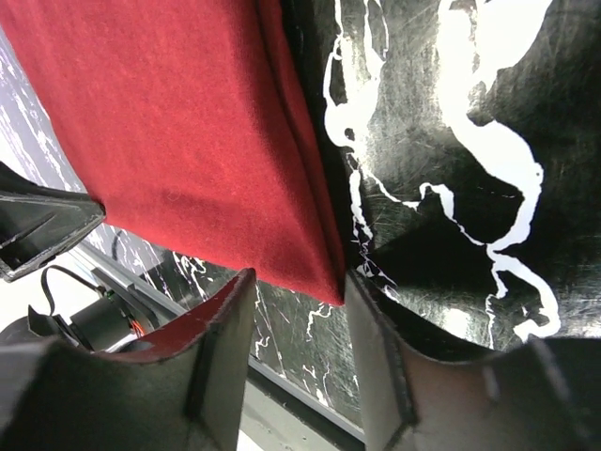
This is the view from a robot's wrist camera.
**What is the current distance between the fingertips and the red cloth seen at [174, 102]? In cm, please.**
roughly 9.3 centimeters

